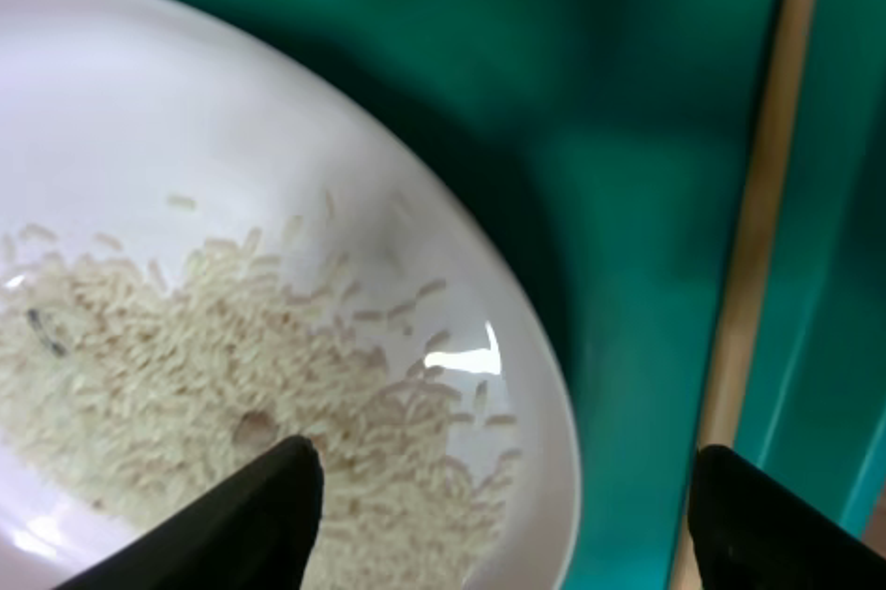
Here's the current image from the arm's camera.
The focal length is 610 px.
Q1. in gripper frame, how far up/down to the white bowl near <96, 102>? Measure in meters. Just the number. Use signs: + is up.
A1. 0.048

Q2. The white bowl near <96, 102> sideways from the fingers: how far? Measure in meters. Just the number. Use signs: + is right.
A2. -0.075

